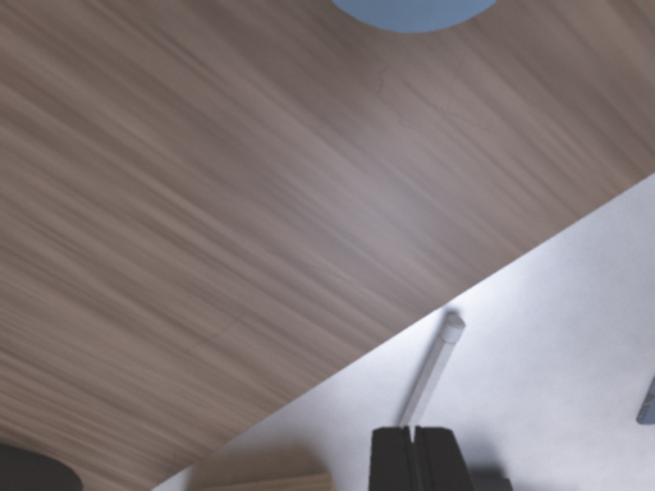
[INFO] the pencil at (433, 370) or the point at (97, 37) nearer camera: point at (97, 37)
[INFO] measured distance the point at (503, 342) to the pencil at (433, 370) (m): 0.029
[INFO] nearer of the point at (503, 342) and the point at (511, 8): point at (511, 8)
